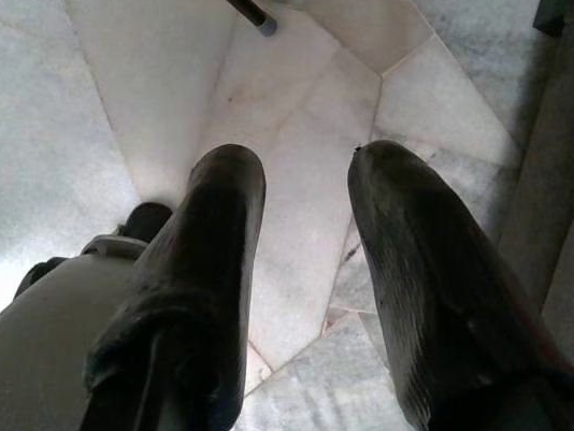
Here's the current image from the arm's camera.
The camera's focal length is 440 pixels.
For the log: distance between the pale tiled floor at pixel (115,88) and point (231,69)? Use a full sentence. The straight-line distance between the pale tiled floor at pixel (115,88) and point (231,69) is 15.9 centimetres.
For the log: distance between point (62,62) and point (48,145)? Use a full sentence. The straight-line distance between point (62,62) and point (48,145) is 11.1 centimetres.
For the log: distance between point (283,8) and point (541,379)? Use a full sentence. The straight-line distance between point (283,8) and point (541,379) is 63.2 centimetres.
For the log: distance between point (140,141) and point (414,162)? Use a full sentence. The straight-line distance between point (140,141) and point (414,162) is 57.5 centimetres.
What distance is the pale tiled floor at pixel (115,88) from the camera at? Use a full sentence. From the viewpoint of this photo, the pale tiled floor at pixel (115,88) is 58.9 centimetres away.
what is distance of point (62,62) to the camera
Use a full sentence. Point (62,62) sits 57.4 centimetres from the camera.
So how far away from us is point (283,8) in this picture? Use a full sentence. The camera is separated from point (283,8) by 61.0 centimetres.
